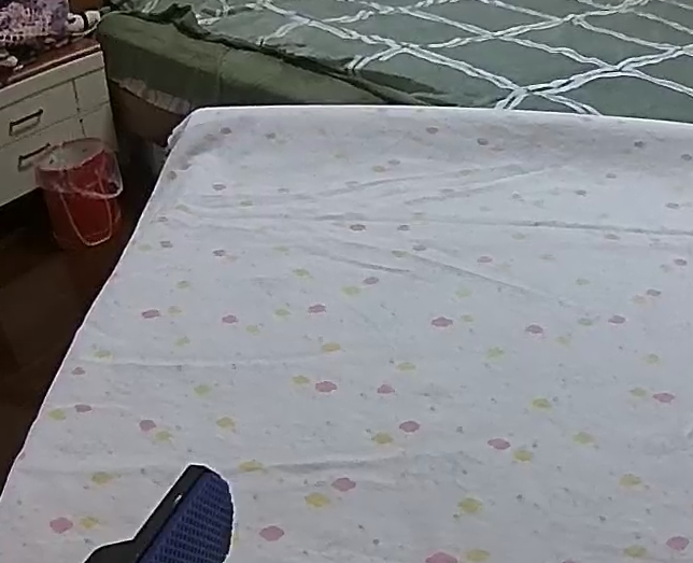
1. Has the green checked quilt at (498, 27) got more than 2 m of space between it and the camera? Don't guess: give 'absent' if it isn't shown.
No.
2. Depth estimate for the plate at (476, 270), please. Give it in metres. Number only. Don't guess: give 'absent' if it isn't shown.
absent
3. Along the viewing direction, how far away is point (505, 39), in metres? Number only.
1.41
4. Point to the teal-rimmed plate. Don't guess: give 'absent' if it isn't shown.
absent
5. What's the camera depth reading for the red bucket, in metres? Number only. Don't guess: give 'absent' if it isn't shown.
1.79
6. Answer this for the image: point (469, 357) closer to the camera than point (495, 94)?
Yes.
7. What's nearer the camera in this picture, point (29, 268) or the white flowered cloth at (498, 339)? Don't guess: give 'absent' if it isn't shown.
white flowered cloth at (498, 339)
